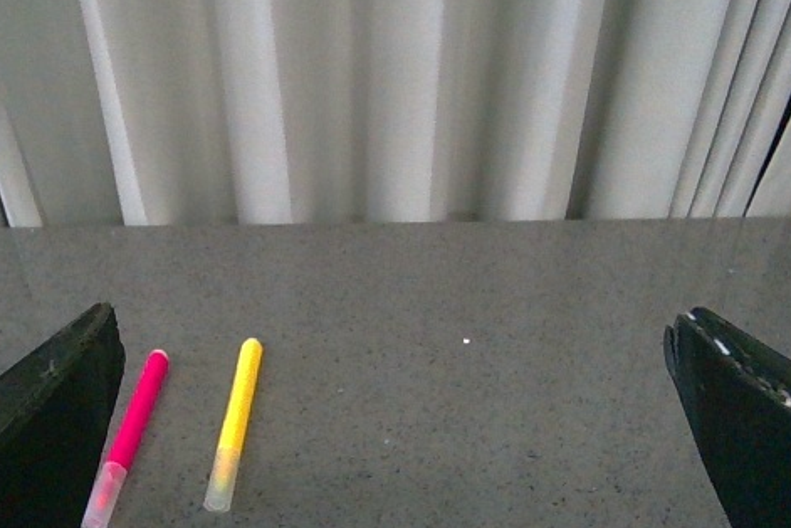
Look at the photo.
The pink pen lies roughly 37 centimeters from the fingertips.
